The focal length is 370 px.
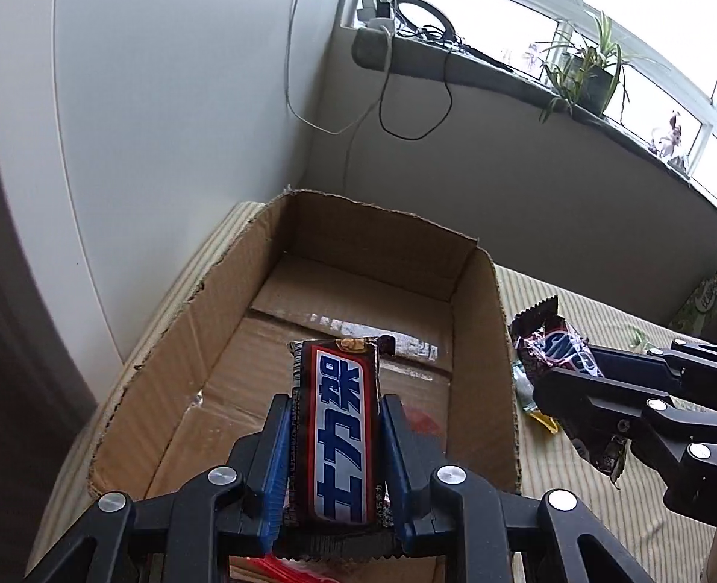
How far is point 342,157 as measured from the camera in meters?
0.710

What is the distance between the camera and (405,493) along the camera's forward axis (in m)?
0.071

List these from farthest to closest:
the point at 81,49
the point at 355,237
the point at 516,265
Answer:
the point at 516,265
the point at 355,237
the point at 81,49

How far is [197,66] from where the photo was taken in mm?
208

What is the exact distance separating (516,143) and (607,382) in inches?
26.37

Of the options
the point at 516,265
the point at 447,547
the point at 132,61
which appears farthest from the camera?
the point at 516,265

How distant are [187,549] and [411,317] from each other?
25.1 cm

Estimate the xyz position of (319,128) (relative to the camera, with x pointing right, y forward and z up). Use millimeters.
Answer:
(-73, 680, 321)

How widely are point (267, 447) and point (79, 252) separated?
13.8 centimetres

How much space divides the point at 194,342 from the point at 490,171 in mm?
673

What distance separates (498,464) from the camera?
15.6 centimetres

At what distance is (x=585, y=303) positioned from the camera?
0.384 metres

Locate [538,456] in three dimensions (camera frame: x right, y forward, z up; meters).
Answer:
(0.129, 0.221, -0.113)

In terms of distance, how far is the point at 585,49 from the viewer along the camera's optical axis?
532 millimetres

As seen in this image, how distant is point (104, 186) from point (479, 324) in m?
0.247

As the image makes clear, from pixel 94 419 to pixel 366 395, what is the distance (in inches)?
6.99

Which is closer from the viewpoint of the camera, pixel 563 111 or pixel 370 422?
pixel 370 422

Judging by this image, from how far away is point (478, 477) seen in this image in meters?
0.074

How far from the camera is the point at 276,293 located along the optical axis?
0.890 ft

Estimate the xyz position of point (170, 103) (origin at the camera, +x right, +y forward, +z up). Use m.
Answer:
(-0.117, 0.193, 0.122)

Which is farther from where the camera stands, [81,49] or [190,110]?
[190,110]

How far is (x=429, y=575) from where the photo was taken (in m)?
0.146

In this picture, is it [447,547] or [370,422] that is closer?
[447,547]
